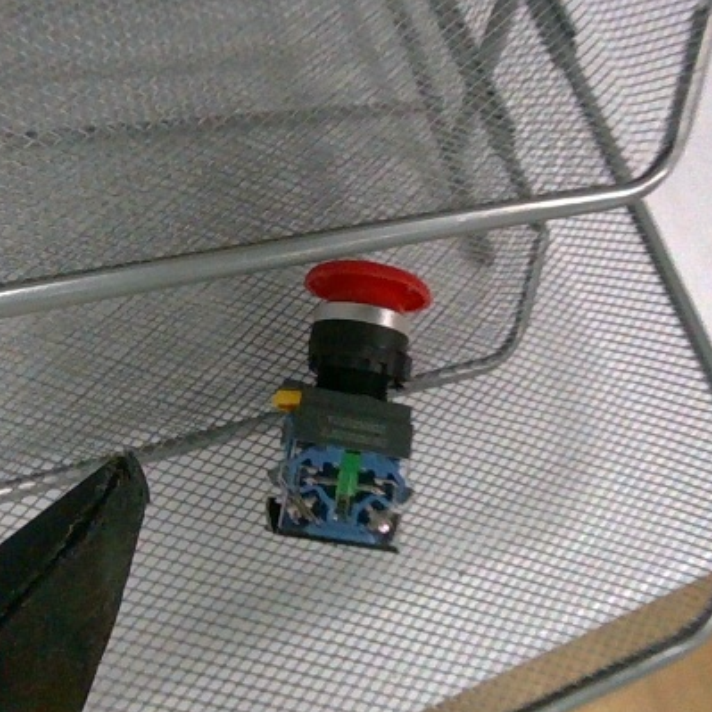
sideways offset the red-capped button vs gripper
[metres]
left: 0.011 metres
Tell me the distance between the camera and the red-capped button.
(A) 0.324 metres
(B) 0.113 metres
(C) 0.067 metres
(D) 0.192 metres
(D) 0.192 metres
